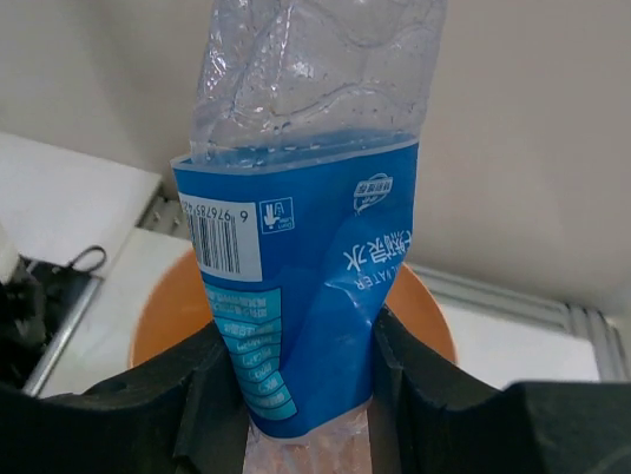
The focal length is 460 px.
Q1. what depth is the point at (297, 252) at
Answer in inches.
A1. Estimated at 4 inches.

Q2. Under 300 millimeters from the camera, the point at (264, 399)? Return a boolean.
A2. true

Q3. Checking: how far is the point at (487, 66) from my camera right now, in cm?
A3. About 49 centimeters from the camera.

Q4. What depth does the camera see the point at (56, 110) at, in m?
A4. Depth: 0.65 meters.

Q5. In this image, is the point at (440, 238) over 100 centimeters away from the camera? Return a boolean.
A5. false

